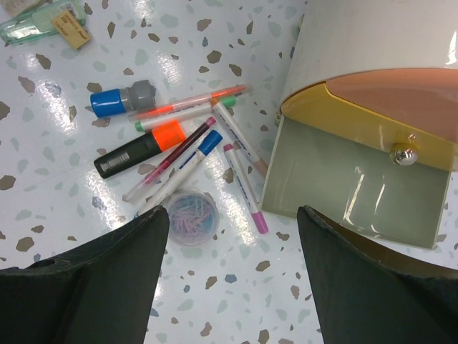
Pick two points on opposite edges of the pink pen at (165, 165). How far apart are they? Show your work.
Real size ≈ 14.2 cm
Edge pixels: (126, 201), (215, 121)
Apparent size = √((215 - 126)² + (201 - 121)²) = 120 px
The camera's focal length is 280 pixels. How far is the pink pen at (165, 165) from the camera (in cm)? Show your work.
Distance from the camera = focal length · real size / apparent size = 280 · 14.2 / 120 = 33.1 cm
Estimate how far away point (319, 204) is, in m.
0.387
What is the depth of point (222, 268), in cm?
36.1
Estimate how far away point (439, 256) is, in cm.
43.6
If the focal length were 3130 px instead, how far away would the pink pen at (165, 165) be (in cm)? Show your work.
Distance from the camera = focal length · real size / apparent size = 3130 · 14.2 / 120 = 370.4 cm
